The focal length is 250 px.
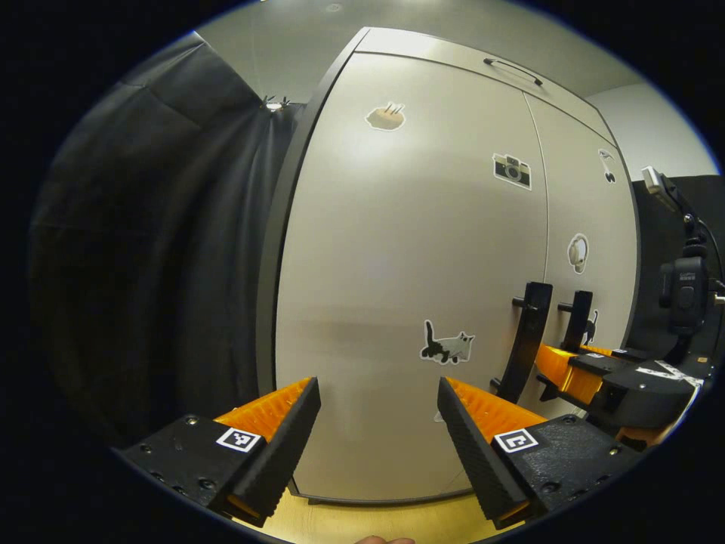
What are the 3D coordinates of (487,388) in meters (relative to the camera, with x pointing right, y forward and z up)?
(0.124, 0.194, -0.134)

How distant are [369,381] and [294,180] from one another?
20.2cm

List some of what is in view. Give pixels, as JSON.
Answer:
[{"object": "light wooden floor", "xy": [381, 521]}]

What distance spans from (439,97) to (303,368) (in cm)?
33.7

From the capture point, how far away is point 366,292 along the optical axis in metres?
0.188

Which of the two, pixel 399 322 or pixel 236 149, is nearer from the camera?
pixel 399 322

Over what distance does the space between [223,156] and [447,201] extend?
750 mm

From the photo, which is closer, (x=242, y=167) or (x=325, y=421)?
(x=325, y=421)

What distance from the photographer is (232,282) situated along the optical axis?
2.385ft

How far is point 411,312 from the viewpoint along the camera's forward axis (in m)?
0.190

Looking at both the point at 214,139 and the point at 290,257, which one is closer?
the point at 290,257

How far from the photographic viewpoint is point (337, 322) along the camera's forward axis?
18.8cm

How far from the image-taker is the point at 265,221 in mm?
803

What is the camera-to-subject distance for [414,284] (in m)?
0.189

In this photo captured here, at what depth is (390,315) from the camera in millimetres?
190

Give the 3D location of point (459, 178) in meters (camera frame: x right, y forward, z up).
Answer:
(0.085, 0.189, 0.095)

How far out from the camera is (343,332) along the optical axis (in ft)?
0.617

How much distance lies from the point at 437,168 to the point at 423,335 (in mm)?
165
